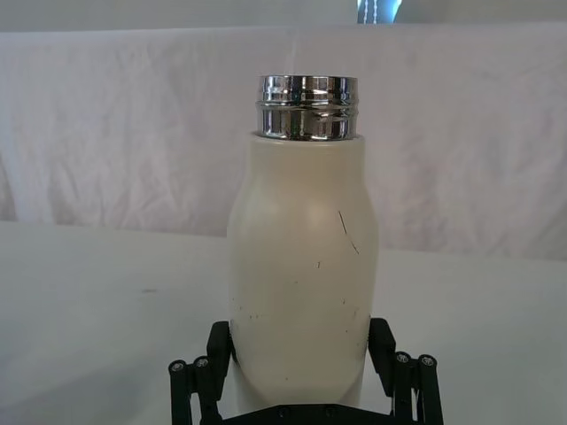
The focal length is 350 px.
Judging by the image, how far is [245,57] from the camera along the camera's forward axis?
20.08 inches

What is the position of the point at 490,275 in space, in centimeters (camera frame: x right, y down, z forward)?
(25.8, 7.3, 43.8)

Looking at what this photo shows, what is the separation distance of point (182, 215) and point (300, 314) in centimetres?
51.5

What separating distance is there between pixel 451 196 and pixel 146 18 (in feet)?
2.417

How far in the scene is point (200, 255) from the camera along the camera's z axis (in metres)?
0.493

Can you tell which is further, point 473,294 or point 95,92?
point 95,92

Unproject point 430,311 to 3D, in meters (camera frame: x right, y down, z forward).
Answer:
(0.152, 0.099, 0.368)

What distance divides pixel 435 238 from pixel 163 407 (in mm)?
460

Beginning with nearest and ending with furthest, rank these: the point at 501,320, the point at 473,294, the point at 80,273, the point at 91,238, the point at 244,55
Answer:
the point at 501,320, the point at 473,294, the point at 80,273, the point at 244,55, the point at 91,238

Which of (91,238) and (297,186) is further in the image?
(91,238)

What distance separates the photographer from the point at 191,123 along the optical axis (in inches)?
21.93

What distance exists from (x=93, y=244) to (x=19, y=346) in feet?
0.740

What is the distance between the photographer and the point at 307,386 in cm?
14.9

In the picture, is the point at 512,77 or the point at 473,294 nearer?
the point at 473,294

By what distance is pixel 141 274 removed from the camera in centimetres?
44.1

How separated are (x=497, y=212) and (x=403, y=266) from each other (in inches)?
7.60

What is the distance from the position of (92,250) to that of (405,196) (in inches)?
18.79

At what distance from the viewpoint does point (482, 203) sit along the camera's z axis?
0.528 meters

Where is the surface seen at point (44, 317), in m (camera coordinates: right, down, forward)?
(-0.251, 0.103, 0.359)

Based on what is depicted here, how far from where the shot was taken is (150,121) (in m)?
0.568

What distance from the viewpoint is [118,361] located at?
30.0cm

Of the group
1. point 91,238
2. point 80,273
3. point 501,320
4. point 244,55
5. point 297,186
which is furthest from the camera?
point 91,238

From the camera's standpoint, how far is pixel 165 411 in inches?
9.93
